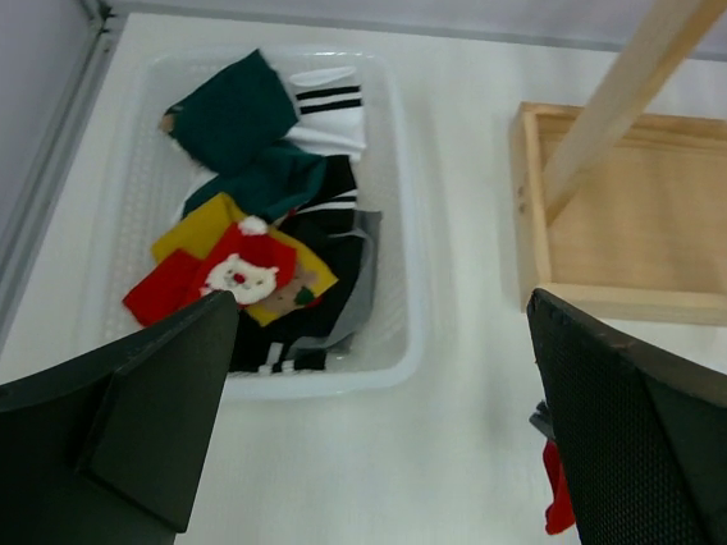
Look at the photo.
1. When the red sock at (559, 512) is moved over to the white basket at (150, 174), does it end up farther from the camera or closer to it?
farther
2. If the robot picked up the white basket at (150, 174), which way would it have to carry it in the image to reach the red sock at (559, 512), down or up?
down
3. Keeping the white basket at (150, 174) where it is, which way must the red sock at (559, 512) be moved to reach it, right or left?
left
